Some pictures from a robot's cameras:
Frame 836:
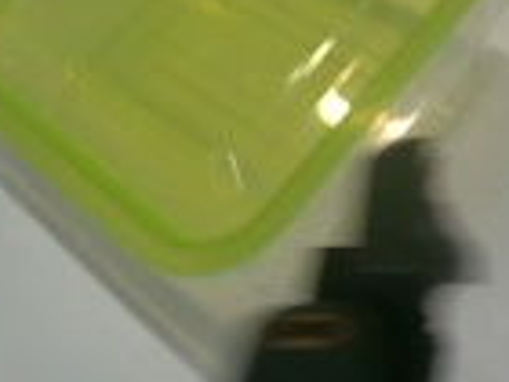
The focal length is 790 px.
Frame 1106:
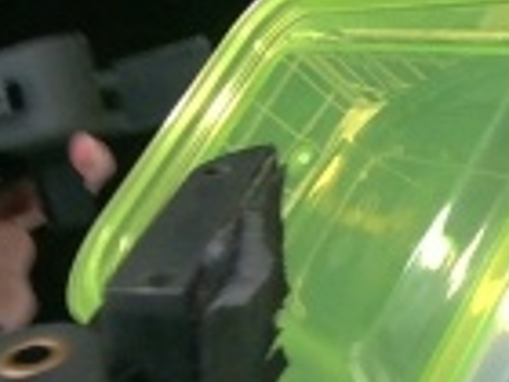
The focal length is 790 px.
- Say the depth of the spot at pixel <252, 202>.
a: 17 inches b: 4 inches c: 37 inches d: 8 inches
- b
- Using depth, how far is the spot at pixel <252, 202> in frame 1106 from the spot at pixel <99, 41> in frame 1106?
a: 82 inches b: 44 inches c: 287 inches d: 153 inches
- b
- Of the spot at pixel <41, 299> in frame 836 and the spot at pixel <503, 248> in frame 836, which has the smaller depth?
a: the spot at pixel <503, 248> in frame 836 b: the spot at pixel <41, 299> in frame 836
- a
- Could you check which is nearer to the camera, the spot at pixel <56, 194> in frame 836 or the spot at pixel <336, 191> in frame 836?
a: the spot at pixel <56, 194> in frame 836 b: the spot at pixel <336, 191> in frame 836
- b
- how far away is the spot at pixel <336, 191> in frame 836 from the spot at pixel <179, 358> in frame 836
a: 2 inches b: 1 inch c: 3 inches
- a
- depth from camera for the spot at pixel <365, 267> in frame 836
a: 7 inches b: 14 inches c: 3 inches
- c
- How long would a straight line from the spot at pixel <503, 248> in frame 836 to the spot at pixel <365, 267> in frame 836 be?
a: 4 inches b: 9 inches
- a
